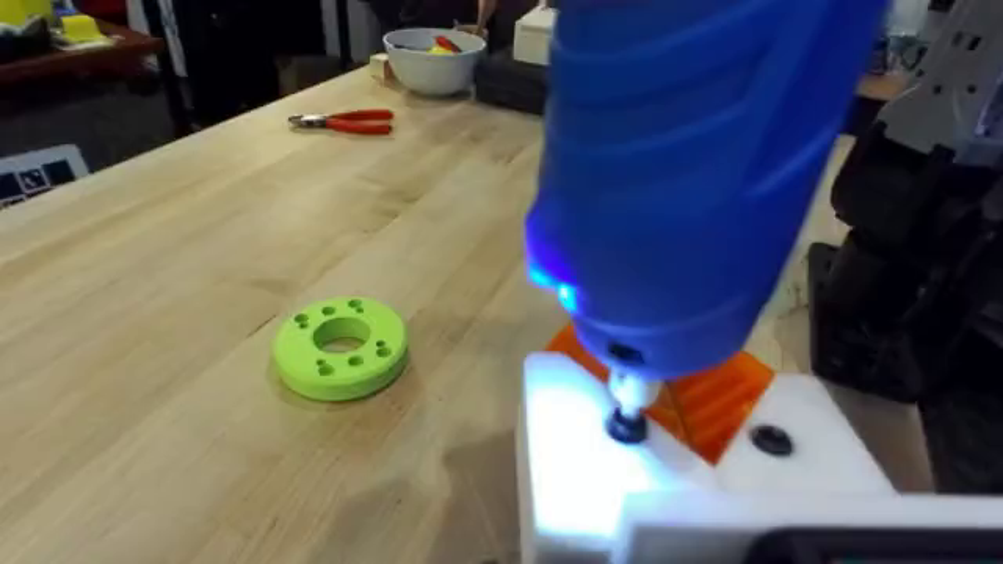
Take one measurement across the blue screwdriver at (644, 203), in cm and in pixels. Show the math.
Real size ≈ 5.1 cm
Edges: (539, 188), (801, 226)
Size in pixels = √((801 - 539)² + (226 - 188)²) = 265 px
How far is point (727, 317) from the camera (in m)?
0.12
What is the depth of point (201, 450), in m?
0.33
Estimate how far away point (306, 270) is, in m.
0.48
